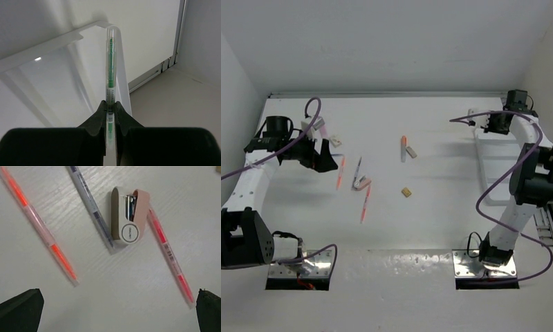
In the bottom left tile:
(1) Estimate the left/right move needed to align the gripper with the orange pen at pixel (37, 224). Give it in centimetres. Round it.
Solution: 9 cm to the left.
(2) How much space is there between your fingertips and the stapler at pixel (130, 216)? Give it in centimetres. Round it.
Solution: 18 cm.
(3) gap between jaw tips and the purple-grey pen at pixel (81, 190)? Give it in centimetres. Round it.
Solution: 19 cm.
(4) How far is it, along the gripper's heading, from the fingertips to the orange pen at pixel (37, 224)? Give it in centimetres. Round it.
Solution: 13 cm.
